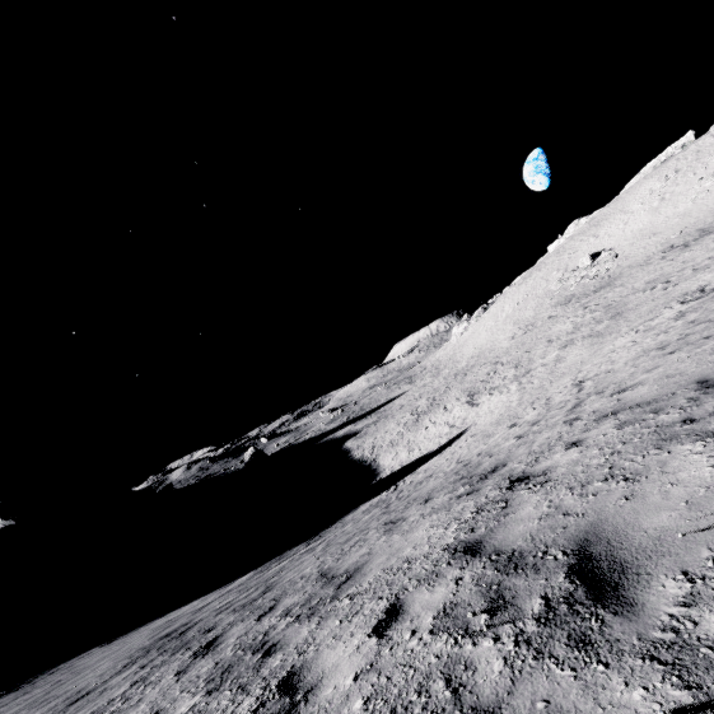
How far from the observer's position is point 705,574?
215 centimetres

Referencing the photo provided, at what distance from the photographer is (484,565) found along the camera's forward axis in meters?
3.68

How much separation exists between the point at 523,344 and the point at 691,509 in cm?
4208

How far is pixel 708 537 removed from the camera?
241cm

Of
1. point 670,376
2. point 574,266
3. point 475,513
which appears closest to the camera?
point 475,513

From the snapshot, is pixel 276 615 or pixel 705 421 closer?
pixel 705 421

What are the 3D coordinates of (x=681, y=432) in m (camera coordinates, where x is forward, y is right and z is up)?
(4.21, 3.51, -0.82)

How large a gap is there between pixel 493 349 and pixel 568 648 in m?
54.8

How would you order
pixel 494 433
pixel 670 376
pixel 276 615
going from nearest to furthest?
pixel 276 615 → pixel 670 376 → pixel 494 433

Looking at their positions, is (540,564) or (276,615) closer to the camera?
(540,564)

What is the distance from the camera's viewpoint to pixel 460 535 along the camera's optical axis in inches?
196

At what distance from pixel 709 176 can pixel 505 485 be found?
2218 inches

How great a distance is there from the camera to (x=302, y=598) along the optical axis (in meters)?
6.54

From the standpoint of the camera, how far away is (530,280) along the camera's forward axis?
68.7 meters

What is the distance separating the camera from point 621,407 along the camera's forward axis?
22.0ft

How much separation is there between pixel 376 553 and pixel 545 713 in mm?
5216

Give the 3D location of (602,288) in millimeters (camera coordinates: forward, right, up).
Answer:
(41534, 25686, 7048)

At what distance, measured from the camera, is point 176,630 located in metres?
11.2

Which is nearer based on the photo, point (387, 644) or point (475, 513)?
point (387, 644)

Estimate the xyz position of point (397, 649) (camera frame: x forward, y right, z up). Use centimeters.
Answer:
(306, 32, -228)

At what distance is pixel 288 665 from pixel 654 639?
3.51m

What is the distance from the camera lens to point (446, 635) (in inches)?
115

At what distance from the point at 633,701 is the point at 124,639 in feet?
67.5
